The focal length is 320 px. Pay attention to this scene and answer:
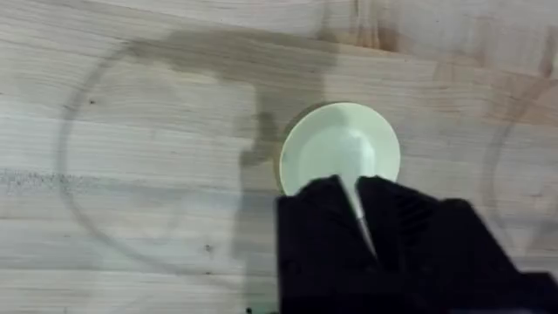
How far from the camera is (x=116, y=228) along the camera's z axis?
287 millimetres

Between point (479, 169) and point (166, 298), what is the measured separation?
1.112ft

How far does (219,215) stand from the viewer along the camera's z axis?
297mm

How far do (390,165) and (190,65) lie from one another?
20.4cm

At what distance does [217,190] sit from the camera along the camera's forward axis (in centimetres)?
29.1

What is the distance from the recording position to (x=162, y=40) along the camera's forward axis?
0.830 ft

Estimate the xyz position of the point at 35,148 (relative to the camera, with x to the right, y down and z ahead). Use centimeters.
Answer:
(-19.8, -0.9, 26.0)

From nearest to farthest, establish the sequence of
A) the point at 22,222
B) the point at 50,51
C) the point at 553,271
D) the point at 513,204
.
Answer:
the point at 50,51, the point at 22,222, the point at 513,204, the point at 553,271

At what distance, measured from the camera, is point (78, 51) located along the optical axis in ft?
0.809

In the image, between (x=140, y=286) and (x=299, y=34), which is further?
(x=140, y=286)

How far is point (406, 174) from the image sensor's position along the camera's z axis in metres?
0.314

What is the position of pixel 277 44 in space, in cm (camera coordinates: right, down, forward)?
(0.1, -9.7, 26.6)

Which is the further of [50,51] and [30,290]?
[30,290]

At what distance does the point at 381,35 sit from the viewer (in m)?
0.276

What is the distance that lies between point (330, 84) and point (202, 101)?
0.370 feet

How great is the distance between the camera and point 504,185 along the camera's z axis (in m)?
0.333

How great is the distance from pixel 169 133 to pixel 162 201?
2.50 inches

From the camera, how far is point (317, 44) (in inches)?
10.67

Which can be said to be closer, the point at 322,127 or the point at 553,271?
the point at 322,127

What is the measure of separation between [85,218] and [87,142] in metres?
0.069

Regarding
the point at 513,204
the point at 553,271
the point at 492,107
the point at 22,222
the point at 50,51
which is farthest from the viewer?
the point at 553,271

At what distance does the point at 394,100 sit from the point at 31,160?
12.48 inches

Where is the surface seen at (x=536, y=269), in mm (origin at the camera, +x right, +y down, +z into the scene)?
(301, 126, 367)
